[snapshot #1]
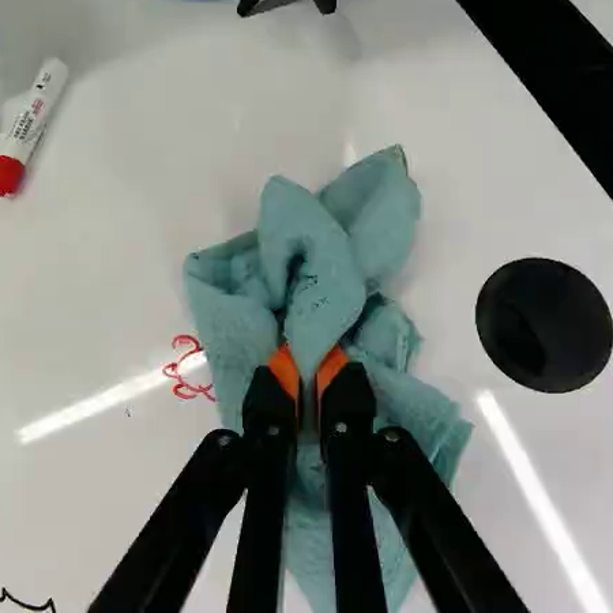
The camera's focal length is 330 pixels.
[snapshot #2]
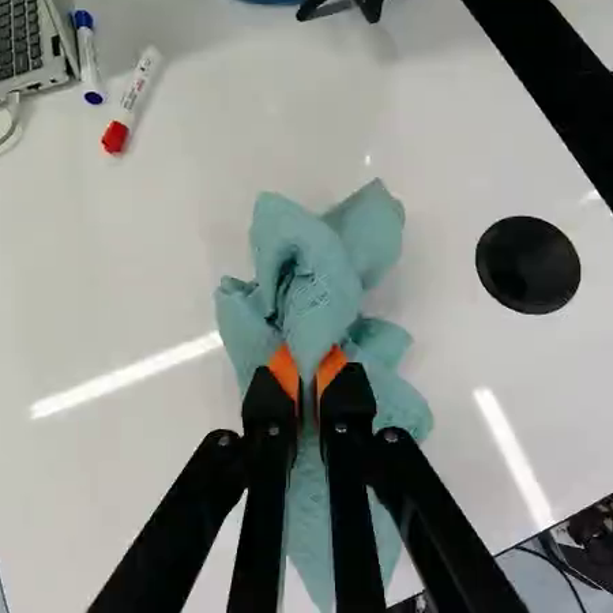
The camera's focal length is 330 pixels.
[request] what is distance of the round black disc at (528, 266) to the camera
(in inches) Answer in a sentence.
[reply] The range from the camera to the round black disc at (528, 266) is 11.2 inches.
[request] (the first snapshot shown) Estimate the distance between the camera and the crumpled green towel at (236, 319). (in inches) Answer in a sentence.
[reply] From the lens, the crumpled green towel at (236, 319) is about 7.2 inches away.
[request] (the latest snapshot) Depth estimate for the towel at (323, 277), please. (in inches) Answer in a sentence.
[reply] The range from the camera to the towel at (323, 277) is 6.0 inches.
